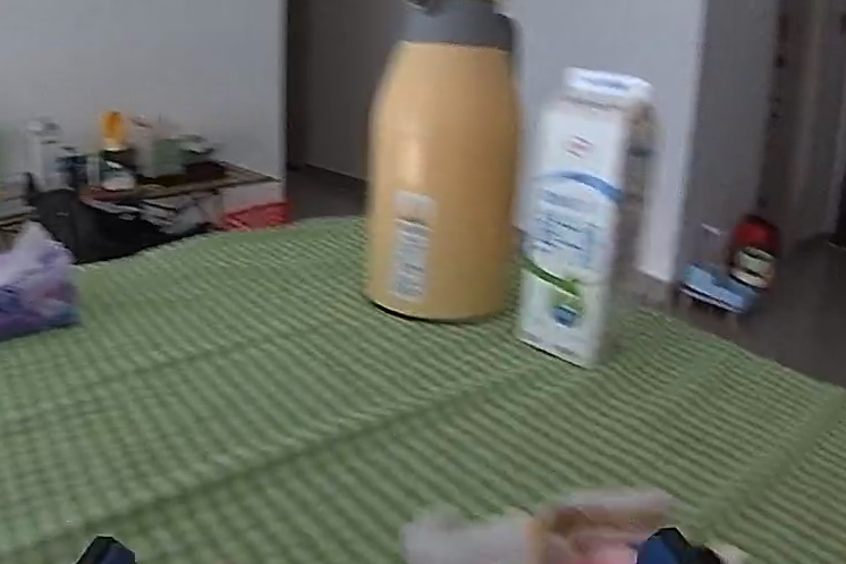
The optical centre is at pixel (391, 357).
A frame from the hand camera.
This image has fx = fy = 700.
In meters, what is the displacement from the camera's optical center to the yellow thermos? Use the axes x forward, y left, z up.
(0.583, -0.047, 0.164)
